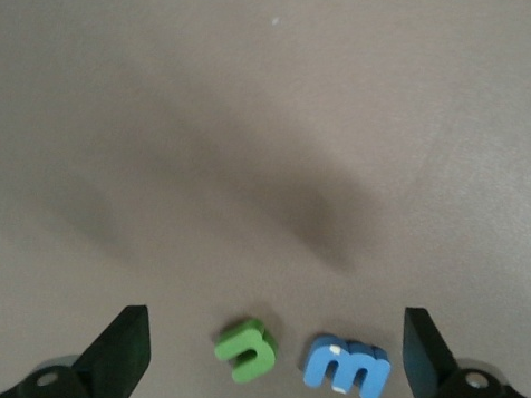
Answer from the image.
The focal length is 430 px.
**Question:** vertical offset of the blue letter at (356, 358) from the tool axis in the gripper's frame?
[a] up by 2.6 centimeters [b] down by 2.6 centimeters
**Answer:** b

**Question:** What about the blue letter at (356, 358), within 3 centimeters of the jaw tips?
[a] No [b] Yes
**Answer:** a

